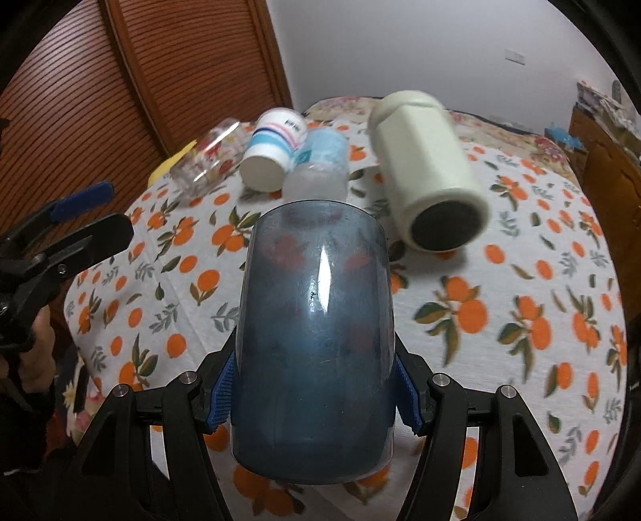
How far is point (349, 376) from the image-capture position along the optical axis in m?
0.067

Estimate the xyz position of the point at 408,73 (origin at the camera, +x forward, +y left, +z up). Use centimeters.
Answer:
(142.4, -75.3, 153.6)

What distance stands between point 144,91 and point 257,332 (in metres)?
0.902

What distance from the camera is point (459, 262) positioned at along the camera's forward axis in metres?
0.169

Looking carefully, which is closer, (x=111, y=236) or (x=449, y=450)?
(x=449, y=450)

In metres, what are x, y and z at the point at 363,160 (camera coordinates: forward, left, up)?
(0.268, -0.058, 0.123)

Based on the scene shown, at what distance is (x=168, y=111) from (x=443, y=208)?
0.920 meters

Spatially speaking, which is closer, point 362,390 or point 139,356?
point 362,390

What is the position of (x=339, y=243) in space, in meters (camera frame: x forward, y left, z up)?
(0.087, -0.009, 0.008)

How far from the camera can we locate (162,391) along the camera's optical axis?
0.215 ft

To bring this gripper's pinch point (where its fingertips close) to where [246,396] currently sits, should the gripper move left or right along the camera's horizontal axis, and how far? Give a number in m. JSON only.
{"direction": "left", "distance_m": 0.023}

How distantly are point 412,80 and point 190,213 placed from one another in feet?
6.852

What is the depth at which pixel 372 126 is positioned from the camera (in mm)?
200

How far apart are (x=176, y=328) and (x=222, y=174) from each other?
20.3cm

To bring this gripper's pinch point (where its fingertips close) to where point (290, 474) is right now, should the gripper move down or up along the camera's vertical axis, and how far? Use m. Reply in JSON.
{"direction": "down", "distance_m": 0.027}

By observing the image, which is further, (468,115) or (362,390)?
(468,115)

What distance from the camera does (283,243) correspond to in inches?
3.55

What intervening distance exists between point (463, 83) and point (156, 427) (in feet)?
7.558

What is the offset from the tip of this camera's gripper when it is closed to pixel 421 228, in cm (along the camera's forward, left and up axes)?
(2.3, -7.0, 6.1)

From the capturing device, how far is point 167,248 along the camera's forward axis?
238mm

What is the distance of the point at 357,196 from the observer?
0.759ft

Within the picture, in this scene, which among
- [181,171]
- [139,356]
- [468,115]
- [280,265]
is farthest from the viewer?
[468,115]

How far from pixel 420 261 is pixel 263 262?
13.1cm

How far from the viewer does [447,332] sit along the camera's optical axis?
140 millimetres

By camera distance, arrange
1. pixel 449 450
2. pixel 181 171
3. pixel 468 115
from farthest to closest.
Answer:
pixel 468 115 > pixel 181 171 > pixel 449 450

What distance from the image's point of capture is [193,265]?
0.214 meters

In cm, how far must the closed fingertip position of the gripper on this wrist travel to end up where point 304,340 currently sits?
6.0
